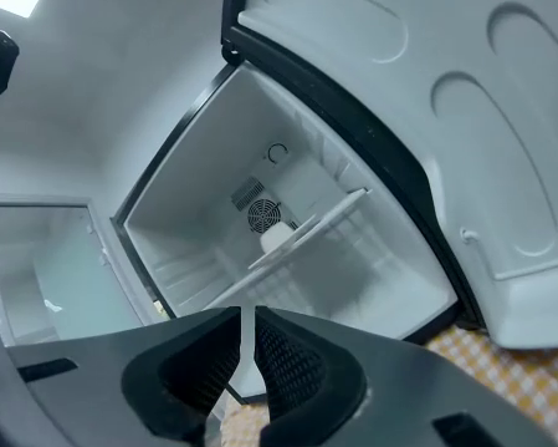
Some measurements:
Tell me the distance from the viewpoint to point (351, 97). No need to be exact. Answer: 13 cm
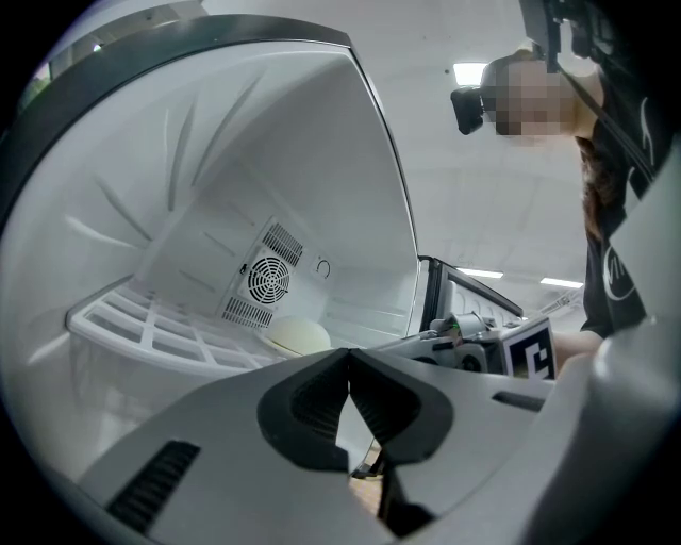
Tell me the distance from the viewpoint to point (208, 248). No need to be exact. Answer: 18 cm
